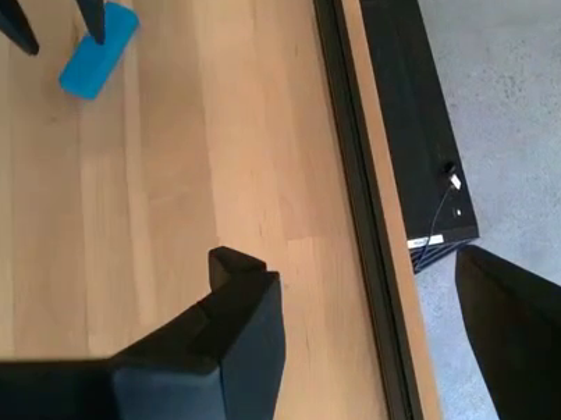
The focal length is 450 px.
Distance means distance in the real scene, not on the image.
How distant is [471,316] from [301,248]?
9.63 inches

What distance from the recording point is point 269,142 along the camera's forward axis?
35.4 cm

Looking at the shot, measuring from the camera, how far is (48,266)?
1.107ft

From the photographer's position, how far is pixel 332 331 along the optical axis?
32.3cm

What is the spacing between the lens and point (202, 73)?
14.49 inches

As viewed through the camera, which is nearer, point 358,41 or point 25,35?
point 25,35

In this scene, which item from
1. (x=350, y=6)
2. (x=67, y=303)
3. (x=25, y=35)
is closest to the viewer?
(x=25, y=35)

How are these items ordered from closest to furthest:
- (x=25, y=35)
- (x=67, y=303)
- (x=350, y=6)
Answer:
(x=25, y=35)
(x=67, y=303)
(x=350, y=6)

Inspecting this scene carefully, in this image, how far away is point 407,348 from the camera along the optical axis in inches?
11.84

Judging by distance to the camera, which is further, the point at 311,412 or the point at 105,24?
the point at 105,24

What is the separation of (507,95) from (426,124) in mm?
659

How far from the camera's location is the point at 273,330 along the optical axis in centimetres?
9.3

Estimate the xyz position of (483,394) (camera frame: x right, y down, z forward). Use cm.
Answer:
(48.3, 43.8, 103.9)

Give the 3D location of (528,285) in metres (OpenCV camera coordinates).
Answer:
(0.044, 0.014, 0.077)

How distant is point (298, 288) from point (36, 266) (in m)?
0.18

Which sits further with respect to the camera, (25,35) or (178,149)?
(178,149)

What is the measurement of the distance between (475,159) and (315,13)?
916 millimetres

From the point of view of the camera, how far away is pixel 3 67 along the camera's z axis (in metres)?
0.37

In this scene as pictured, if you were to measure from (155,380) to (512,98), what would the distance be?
1.36 metres

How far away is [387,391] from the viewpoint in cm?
30.7

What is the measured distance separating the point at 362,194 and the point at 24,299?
24.8 cm

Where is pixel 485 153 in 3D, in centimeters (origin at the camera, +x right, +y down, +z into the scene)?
(54.7, -15.0, 115.8)

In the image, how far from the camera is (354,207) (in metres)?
0.34
